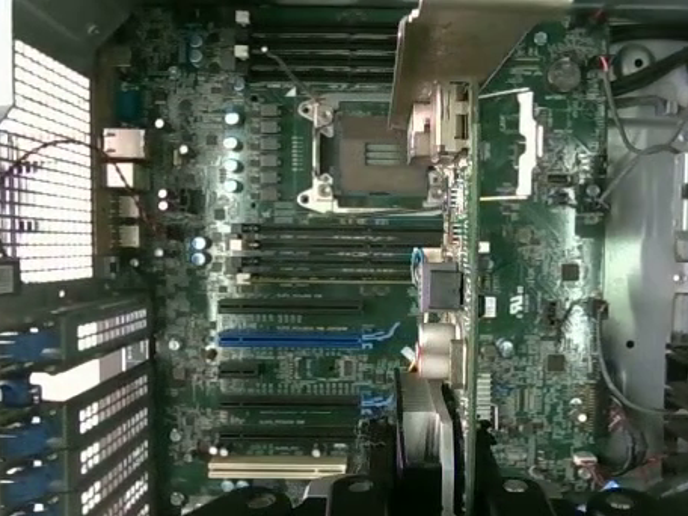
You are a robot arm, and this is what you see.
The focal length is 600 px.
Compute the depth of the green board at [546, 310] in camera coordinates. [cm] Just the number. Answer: 36.9
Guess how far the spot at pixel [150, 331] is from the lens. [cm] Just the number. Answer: 38.0
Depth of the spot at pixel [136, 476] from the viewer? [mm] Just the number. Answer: 359
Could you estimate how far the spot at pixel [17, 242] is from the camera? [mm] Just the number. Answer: 279
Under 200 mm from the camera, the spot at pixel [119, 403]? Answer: No.
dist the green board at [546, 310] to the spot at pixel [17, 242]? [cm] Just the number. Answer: 29.4
